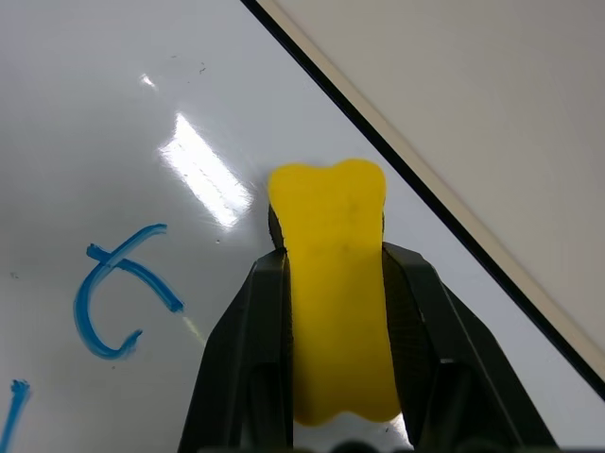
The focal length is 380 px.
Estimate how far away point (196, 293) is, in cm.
11.3
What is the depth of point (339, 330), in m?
0.09
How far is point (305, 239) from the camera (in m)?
0.09
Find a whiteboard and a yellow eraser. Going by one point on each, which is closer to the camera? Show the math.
Whiteboard: pixel (152, 112), depth ≈ 12.1 cm
Yellow eraser: pixel (328, 208), depth ≈ 9.5 cm
Compare the depths: 9.5 < 12.1
Answer: yellow eraser
